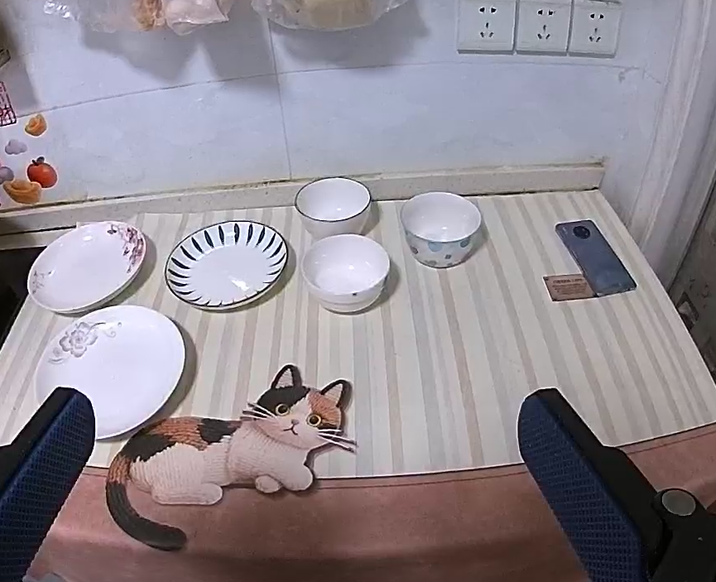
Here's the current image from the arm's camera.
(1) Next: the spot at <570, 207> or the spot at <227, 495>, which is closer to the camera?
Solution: The spot at <227, 495>
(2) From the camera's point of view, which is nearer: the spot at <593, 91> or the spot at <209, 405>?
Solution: The spot at <209, 405>
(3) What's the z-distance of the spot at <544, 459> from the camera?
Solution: Approximately 10.7 cm
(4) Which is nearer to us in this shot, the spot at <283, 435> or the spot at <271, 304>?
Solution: The spot at <283, 435>
